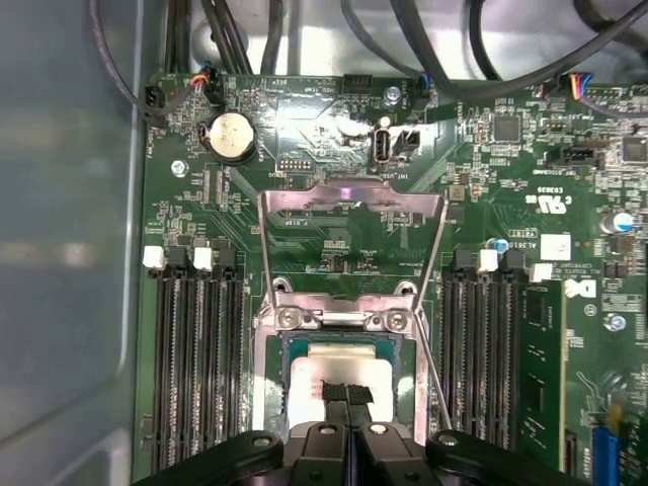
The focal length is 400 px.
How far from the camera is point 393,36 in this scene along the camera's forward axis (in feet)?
0.64

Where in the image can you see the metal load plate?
(344, 191)

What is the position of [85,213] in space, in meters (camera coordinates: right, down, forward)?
(-0.084, -0.013, 0.141)

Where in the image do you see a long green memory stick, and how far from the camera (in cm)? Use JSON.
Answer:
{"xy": [542, 376], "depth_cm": 15.5}

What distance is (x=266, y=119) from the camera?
18.1 cm

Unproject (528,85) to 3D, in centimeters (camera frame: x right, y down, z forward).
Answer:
(9.0, -7.2, 17.4)

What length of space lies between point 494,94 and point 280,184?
0.335ft

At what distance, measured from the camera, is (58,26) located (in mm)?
122

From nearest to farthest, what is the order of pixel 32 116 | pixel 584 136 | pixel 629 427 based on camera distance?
pixel 32 116 < pixel 629 427 < pixel 584 136

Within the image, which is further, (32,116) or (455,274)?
(455,274)

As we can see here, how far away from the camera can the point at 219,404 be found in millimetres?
175

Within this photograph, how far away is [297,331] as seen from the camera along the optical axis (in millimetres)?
173

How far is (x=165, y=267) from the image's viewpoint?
169 mm

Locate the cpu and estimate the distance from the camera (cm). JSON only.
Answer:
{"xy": [315, 370], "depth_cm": 16.9}

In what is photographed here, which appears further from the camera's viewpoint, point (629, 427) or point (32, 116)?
point (629, 427)

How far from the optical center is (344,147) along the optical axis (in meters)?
0.18

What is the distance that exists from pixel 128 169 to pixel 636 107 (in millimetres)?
228

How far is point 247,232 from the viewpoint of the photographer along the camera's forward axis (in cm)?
18.0

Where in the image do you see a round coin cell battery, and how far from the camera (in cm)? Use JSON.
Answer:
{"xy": [231, 135], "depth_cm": 17.5}

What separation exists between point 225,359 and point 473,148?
14.5 centimetres

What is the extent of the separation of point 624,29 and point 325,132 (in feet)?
0.43

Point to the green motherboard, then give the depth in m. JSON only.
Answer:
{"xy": [334, 233], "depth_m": 0.179}
